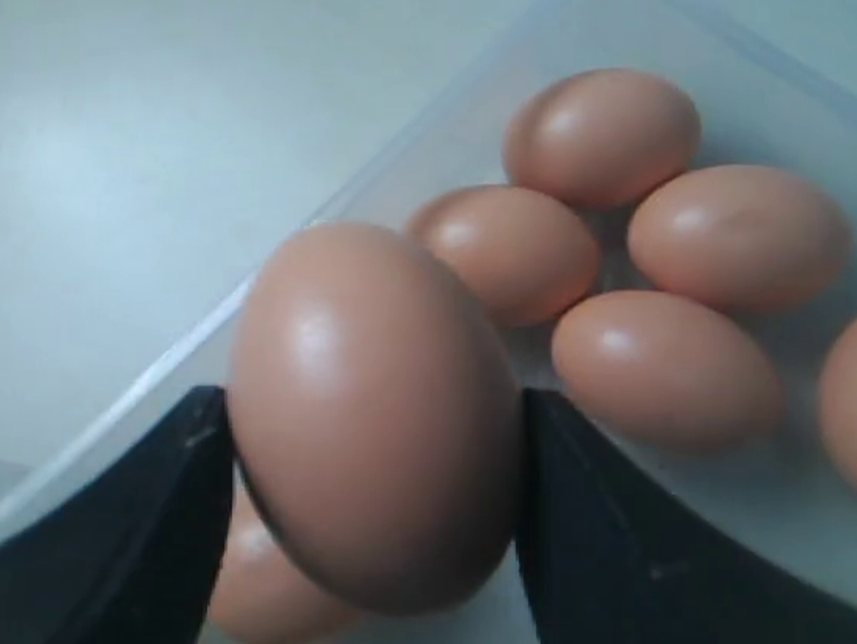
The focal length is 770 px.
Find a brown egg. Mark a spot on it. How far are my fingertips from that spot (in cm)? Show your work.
Where the fingertips would meet: pixel (379, 442), depth ~ 12.0 cm
Brown egg: pixel (376, 403), depth ~ 9.6 cm
Forward = object depth - fingertip depth = 9.6 - 12.0 = -2.4 cm
Right of the fingertips ~ 0.0 cm
Down from the fingertips ~ -1.1 cm
Distance = sqrt(forward**2 + right**2 + down**2) = sqrt((-2.4)**2 + 0.0**2 + (-1.1)**2) = 2.6 cm
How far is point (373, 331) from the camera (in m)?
0.10
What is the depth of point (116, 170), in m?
0.30
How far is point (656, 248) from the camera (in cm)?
21.1
